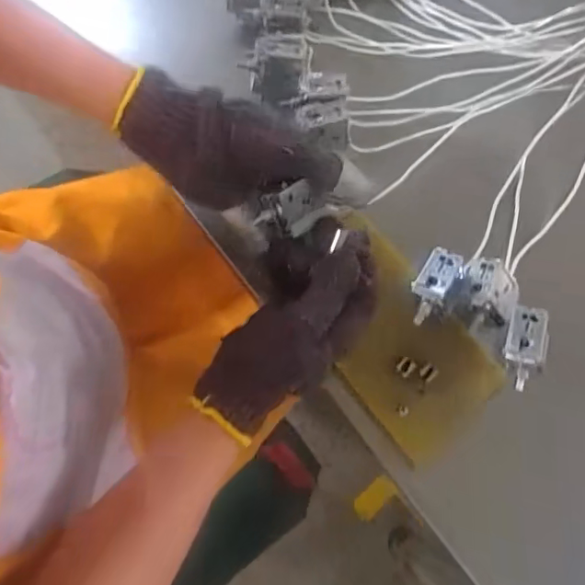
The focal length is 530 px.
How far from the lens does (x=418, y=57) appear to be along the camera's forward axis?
1.567 ft

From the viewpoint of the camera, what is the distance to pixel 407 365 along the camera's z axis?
0.402m

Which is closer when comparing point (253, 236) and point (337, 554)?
point (253, 236)

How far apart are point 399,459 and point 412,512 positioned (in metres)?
0.917

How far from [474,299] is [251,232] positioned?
16.8 cm

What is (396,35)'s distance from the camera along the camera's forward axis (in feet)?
1.594

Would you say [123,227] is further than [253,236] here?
Yes

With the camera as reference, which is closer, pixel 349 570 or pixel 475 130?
pixel 475 130

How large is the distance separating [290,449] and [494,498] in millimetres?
791

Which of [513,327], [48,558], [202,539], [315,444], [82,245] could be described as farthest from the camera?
[315,444]

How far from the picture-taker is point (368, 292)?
364 millimetres

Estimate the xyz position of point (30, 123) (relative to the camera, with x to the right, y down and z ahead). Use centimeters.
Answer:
(-73.7, -47.8, 144.7)

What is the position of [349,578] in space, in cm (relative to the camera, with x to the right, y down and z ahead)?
(11.7, 58.0, 117.0)

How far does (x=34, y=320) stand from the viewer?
1.257ft

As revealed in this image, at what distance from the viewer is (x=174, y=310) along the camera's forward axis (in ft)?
1.966

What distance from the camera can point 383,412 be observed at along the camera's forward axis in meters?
0.403

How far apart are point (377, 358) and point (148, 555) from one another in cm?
19.9

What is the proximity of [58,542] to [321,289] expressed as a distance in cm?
22.5

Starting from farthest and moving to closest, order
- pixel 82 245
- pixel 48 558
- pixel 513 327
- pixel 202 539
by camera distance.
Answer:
pixel 202 539, pixel 82 245, pixel 513 327, pixel 48 558

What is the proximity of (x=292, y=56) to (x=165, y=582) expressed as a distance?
381 millimetres

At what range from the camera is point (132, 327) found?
597mm

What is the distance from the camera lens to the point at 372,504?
1.254 meters

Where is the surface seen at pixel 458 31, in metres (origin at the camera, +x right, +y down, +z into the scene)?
(0.155, -0.243, 0.470)
